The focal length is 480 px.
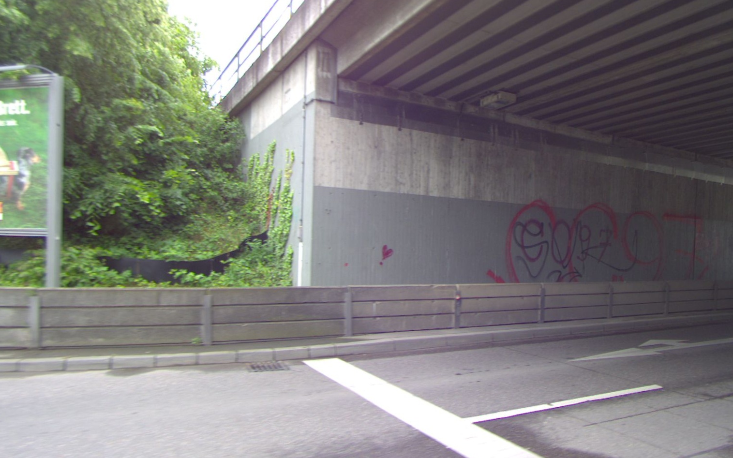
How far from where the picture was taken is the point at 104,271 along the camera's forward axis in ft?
30.8

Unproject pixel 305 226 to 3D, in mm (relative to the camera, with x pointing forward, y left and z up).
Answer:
(9854, 1265, 43)

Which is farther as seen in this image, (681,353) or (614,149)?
(614,149)

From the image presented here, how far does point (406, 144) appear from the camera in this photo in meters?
10.9

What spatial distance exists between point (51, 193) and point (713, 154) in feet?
65.5

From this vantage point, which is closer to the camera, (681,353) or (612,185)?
(681,353)

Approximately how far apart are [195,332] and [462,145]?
765 cm

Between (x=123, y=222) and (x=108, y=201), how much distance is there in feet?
1.94

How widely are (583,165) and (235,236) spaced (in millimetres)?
9887

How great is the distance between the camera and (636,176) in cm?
1484

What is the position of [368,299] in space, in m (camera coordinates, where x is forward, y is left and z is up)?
(7.68, -0.04, -1.10)

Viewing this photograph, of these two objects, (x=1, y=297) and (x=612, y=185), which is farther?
(x=612, y=185)

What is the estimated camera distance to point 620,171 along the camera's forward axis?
47.8ft

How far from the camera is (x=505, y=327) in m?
8.48

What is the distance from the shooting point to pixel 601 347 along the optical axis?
299 inches

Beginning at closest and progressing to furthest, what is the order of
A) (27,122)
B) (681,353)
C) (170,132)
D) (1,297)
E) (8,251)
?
1. (1,297)
2. (681,353)
3. (27,122)
4. (8,251)
5. (170,132)

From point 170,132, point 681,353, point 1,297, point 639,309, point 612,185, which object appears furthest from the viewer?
point 612,185

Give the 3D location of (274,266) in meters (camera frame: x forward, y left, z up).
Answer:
(11.22, 2.17, -0.85)

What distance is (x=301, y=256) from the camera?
987cm

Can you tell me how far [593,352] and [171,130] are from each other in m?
11.1

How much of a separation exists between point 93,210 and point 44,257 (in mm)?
2641

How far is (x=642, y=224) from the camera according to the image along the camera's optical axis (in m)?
15.0

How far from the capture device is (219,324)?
6696mm
